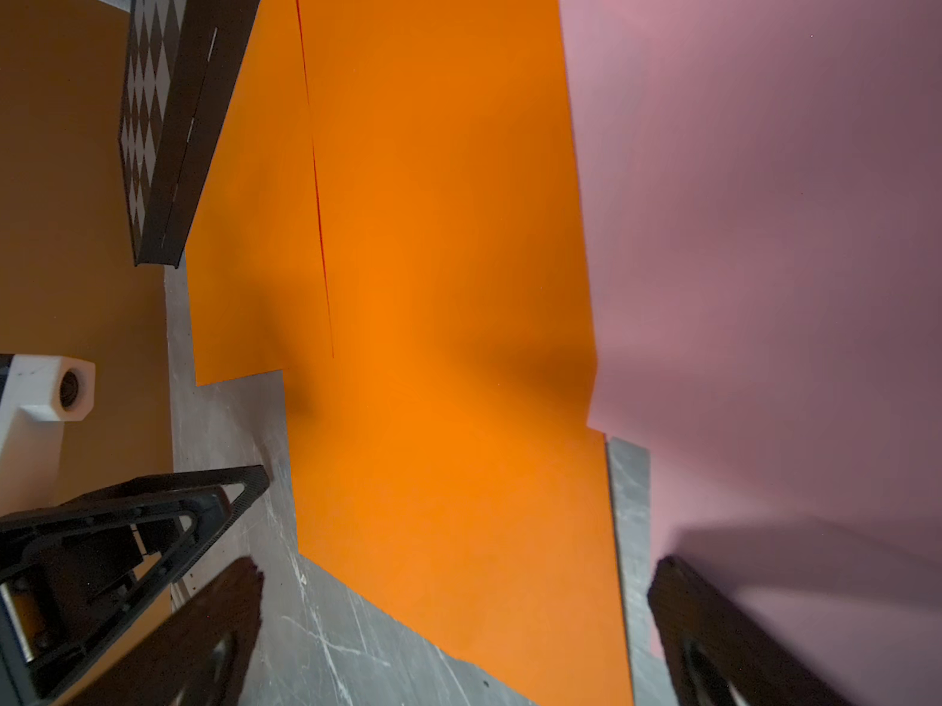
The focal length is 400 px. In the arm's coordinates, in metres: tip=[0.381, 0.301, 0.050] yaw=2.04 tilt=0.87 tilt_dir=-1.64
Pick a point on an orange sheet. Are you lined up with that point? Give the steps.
Orange sheet: pixel (447, 456)
Where the gripper would land, going straight down: (550, 523)
Offset right in the image: about -0.046 m
Offset up in the image: about 0.009 m
Image right, in the arm's axes = (cos(yaw), sin(yaw)) = (cos(2.04), sin(2.04)) = (-0.452, 0.892)
Image up, in the arm's axes = (-sin(yaw), cos(yaw)) = (-0.892, -0.452)
Move = offset right * image right + offset up * image up = -0.046 * (-0.452, 0.892) + 0.009 * (-0.892, -0.452) = (0.013, -0.045) m
Goal = tip + move = (0.381, 0.301) + (0.013, -0.045) = (0.394, 0.256) m
Length of the move = sqrt(0.013^2 + (-0.045)^2) = 0.047 m
Lined up (within 0.02 m)? 0.047 >= 0.02, so no
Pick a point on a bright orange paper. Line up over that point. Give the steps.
Bright orange paper: pixel (260, 312)
Where the gripper would land, going straight down: (550, 523)
Offset right in the image: about -0.233 m
Offset up in the image: about 0.062 m
Image right, in the arm's axes = (cos(yaw), sin(yaw)) = (cos(2.04), sin(2.04)) = (-0.452, 0.892)
Image up, in the arm's axes = (-sin(yaw), cos(yaw)) = (-0.892, -0.452)
Move = offset right * image right + offset up * image up = -0.233 * (-0.452, 0.892) + 0.062 * (-0.892, -0.452) = (0.050, -0.236) m
Goal = tip + move = (0.381, 0.301) + (0.050, -0.236) = (0.431, 0.065) m
Length of the move = sqrt(0.050^2 + (-0.236)^2) = 0.241 m
Already lined up (within 0.02 m)? 0.241 >= 0.02, so no
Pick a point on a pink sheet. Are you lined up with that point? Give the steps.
Pink sheet: pixel (810, 147)
Where the gripper would land, going straight down: (550, 523)
Offset right in the image: about 0.055 m
Offset up in the image: about 0.088 m
Image right, in the arm's axes = (cos(yaw), sin(yaw)) = (cos(2.04), sin(2.04)) = (-0.452, 0.892)
Image up, in the arm's axes = (-sin(yaw), cos(yaw)) = (-0.892, -0.452)
Move = offset right * image right + offset up * image up = 0.055 * (-0.452, 0.892) + 0.088 * (-0.892, -0.452) = (-0.103, 0.009) m
Goal = tip + move = (0.381, 0.301) + (-0.103, 0.009) = (0.278, 0.310) m
Length of the move = sqrt((-0.103)^2 + 0.009^2) = 0.103 m
Lined up (within 0.02 m)? 0.103 >= 0.02, so no
